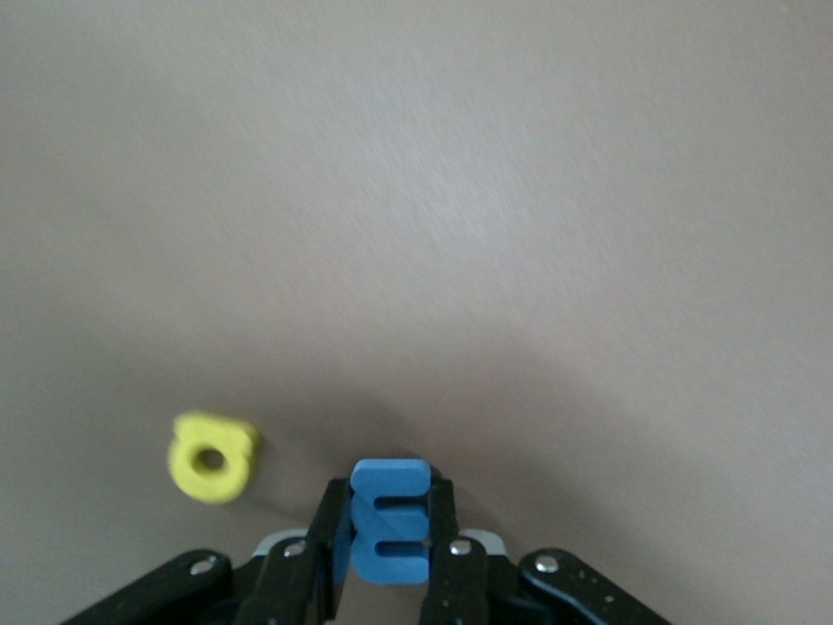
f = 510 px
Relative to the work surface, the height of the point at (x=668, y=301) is 0 mm.
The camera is 159 mm above the work surface.
